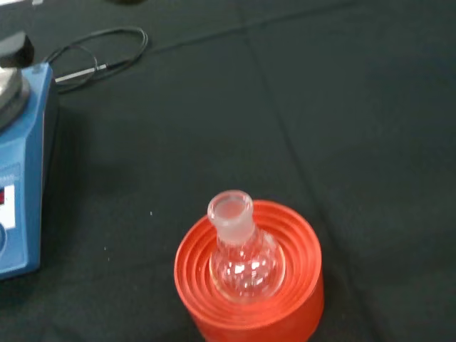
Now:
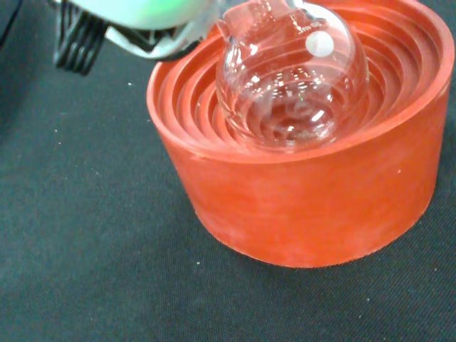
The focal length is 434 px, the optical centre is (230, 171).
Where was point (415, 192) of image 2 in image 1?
[306, 328]
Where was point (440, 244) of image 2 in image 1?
out of view
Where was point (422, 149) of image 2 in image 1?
[306, 314]
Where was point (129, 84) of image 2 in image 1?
[151, 213]
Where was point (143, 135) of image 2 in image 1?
[162, 258]
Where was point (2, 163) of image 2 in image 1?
[72, 272]
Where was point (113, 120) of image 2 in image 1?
[142, 243]
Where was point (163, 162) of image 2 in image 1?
hidden
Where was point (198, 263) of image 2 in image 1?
out of view
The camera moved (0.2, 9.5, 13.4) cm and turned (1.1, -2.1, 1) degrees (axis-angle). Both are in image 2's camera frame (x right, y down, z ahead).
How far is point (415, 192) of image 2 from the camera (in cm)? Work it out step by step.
In image 1: (306, 328)
Lens distortion: small
Corrected for the turn = (306, 328) rotated by (-1.1, 2.1, -1) degrees = (326, 337)
Disparity in y = 337 − 192 = 145 px
Pixels from centre = 337 − 171 = 166 px
Depth = (focal length × move down − pixels from centre × move ahead) / disparity = (434 × 9.5 − 166 × 13.4) / 145 = (4123 − 2224.4) / 145 = 1898.6 / 145 = 13.1 cm
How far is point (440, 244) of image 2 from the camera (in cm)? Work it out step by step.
In image 1: out of view, so can't triangulate
Estimated depth ≈ 13.7 cm
